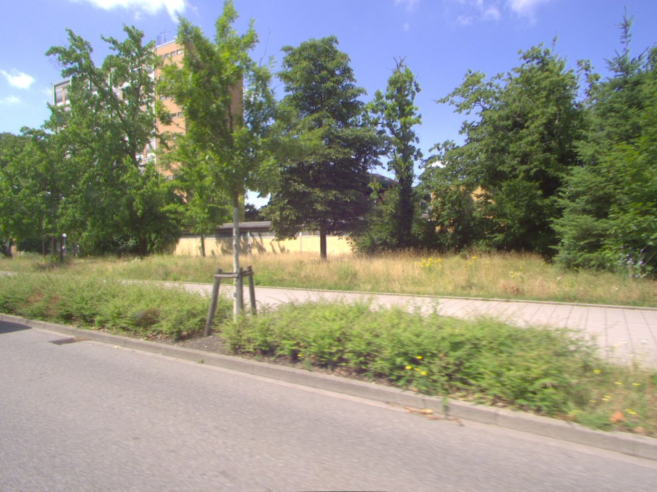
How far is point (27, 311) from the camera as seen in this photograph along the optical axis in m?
9.18

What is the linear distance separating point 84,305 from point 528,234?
19535 mm

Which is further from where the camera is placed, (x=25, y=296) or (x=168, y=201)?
(x=168, y=201)

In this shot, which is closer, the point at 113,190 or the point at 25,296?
the point at 25,296

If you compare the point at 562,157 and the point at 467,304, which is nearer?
the point at 467,304

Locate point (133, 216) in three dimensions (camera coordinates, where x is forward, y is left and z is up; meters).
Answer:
(27.32, 12.97, 1.86)

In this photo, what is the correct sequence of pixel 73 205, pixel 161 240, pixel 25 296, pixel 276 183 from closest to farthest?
pixel 276 183 < pixel 25 296 < pixel 73 205 < pixel 161 240

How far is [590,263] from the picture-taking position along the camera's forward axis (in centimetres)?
1229

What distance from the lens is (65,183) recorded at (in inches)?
984

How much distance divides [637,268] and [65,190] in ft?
94.2

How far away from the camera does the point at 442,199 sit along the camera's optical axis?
23377 mm

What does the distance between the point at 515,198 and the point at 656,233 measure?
7.28m

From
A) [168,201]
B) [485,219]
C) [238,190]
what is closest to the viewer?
[238,190]

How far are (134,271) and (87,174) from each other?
13.9m

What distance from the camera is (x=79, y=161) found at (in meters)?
26.5

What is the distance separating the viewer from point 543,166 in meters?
18.8

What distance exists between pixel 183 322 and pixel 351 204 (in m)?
12.5

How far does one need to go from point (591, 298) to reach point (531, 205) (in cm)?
1046

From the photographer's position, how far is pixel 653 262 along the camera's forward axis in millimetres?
10754

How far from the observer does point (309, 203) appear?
18549 mm

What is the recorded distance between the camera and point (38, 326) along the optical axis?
8.81 metres

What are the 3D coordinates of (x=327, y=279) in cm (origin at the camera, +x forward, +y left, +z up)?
(1397, 1, -111)

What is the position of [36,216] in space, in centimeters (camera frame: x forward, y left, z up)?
(2717, 1915, 188)
